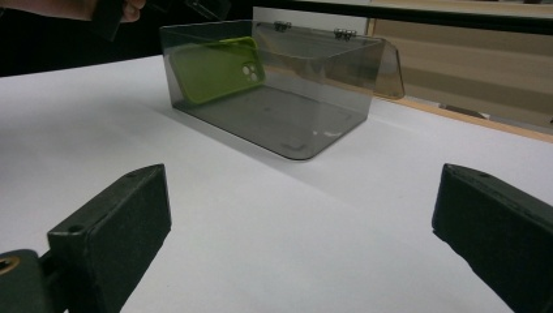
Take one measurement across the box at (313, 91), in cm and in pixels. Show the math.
Physical size ≈ 34.3 cm
Edge pixels: (168, 85), (400, 96)
Size in pixels = √((400 − 168)² + (96 − 85)²) = 232 px
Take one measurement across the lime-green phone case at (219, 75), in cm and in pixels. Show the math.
Physical size ≈ 5.2 cm
Edge pixels: (210, 43), (225, 94)
Size in pixels = √((225 − 210)² + (94 − 43)²) = 53 px
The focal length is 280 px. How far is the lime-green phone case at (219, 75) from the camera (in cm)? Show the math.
Depth = focal length × physical size / size in pixels = 280 × 5.2 / 53 = 27.5 cm
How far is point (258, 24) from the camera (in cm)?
43.7
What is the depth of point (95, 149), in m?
0.283
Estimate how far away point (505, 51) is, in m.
1.116
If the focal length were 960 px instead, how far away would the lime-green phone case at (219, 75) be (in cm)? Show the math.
Depth = focal length × physical size / size in pixels = 960 × 5.2 / 53 = 94.2 cm
